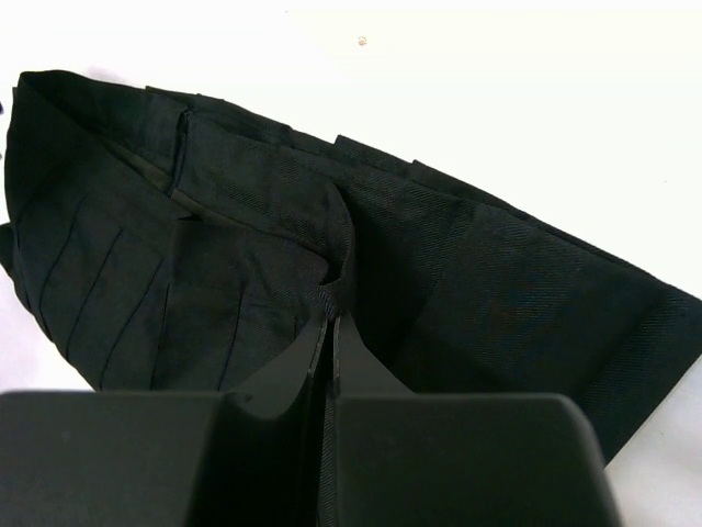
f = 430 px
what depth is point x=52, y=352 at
Roughly 0.393 m.
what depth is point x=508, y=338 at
Roughly 0.166 m.
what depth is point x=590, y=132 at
Roughly 0.163 m.
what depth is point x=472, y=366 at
Roughly 0.173 m.
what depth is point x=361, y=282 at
Roughly 0.196 m.
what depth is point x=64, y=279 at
Roughly 0.301 m.
